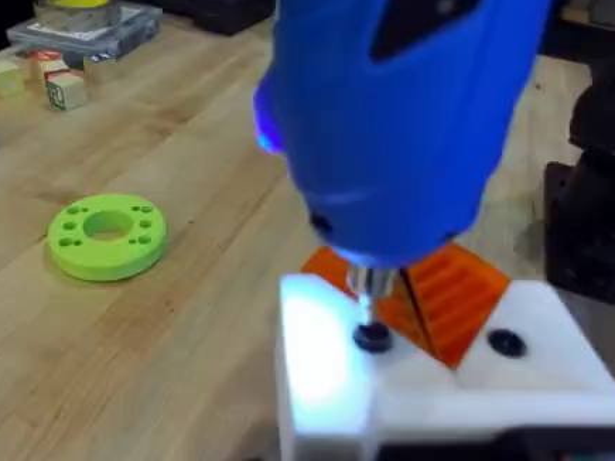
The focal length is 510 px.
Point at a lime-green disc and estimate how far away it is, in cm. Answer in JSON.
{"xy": [109, 229], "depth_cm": 41.9}
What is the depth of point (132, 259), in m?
0.38
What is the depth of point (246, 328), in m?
0.35
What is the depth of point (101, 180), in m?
0.48
